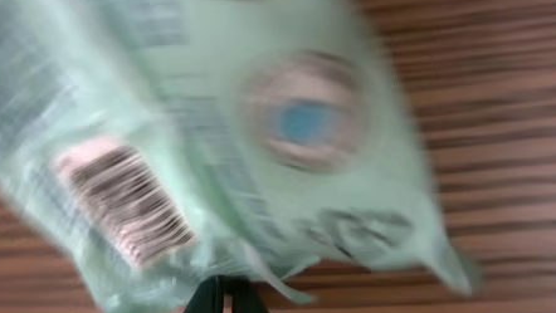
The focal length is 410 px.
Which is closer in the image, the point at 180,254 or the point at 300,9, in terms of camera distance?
the point at 300,9

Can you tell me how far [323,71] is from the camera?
70 millimetres

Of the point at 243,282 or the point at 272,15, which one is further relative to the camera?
the point at 243,282

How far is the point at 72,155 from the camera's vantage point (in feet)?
0.273

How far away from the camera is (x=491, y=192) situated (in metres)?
0.081

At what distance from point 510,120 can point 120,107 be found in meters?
0.070

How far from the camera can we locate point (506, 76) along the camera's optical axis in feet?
0.233

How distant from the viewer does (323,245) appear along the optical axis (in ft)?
0.284

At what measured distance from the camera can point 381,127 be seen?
7.5 centimetres

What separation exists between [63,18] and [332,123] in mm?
53

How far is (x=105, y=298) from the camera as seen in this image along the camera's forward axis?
100mm

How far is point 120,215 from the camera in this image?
3.48 inches

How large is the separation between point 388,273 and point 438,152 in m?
0.029

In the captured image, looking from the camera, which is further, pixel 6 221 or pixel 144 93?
pixel 6 221

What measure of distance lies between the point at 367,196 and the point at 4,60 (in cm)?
7.7

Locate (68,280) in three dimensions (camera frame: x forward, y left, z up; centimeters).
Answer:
(10.5, 5.7, -3.4)

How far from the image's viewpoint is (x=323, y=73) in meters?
0.070

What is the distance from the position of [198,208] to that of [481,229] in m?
0.056

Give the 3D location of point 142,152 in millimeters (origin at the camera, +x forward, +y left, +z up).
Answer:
(81, 28, 1)

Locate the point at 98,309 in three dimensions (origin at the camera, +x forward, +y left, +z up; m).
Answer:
(0.109, 0.050, -0.043)

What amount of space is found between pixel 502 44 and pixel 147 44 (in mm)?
58
